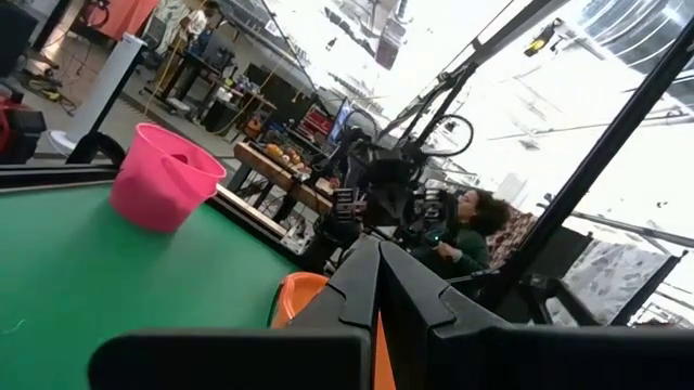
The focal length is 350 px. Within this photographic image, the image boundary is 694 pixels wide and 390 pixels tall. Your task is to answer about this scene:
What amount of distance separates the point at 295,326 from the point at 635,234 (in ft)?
13.914

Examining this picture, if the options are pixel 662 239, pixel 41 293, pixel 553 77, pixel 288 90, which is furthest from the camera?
pixel 288 90

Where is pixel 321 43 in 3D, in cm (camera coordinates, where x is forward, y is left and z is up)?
(483.7, 38.1, 213.1)

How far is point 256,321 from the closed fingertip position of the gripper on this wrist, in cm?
41.7

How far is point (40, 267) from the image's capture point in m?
0.333

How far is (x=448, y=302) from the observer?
0.219ft

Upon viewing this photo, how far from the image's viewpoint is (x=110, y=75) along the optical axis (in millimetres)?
2562

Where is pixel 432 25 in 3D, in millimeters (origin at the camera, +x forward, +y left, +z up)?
(4165, -990, 2059)

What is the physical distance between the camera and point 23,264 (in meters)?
0.323

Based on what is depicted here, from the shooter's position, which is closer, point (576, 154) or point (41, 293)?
point (41, 293)

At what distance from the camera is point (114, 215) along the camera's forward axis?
489 mm

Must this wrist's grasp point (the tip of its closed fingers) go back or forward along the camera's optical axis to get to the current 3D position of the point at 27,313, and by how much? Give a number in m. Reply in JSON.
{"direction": "forward", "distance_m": 0.176}

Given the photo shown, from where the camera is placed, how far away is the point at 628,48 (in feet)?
7.954

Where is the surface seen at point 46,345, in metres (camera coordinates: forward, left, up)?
(0.272, 0.237, -0.115)

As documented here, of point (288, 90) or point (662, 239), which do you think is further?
point (288, 90)

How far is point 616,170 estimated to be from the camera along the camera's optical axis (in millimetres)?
3609

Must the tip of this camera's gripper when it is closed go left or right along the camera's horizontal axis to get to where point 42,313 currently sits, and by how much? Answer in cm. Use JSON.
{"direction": "left", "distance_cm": 26.9}

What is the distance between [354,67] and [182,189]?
4.700m

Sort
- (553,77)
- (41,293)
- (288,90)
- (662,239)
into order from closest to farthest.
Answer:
(41,293), (662,239), (553,77), (288,90)

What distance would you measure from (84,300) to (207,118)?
5424 mm

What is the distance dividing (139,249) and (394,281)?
0.471 m

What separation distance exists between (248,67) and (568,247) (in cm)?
460.5

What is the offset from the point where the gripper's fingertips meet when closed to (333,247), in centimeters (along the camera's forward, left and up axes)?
(65.5, 4.4, -8.9)

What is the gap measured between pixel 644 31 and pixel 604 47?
224 mm

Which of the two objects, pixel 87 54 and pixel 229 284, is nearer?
pixel 229 284

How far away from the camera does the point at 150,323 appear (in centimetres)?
35.6

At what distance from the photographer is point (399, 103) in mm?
4785
